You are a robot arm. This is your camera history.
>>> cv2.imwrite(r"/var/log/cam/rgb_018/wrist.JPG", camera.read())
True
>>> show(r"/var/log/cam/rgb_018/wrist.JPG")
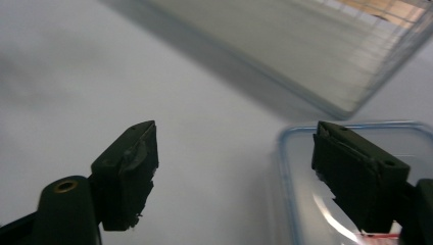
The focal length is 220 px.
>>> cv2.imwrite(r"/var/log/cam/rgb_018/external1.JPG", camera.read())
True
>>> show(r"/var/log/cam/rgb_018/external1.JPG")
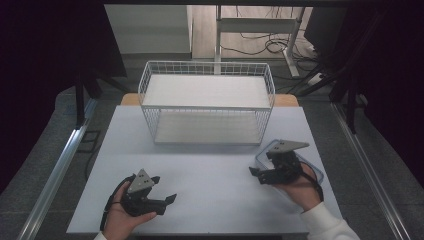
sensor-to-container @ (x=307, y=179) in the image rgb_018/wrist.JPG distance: 217 mm
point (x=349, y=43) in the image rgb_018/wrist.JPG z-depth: 285 mm
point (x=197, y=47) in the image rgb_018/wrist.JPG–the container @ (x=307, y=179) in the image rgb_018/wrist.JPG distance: 219 mm
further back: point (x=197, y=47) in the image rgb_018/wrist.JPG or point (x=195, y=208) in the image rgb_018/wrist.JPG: Point (x=197, y=47) in the image rgb_018/wrist.JPG
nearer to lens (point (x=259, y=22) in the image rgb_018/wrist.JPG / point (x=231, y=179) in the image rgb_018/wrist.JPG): Point (x=231, y=179) in the image rgb_018/wrist.JPG
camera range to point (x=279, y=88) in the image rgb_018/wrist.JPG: 269 mm
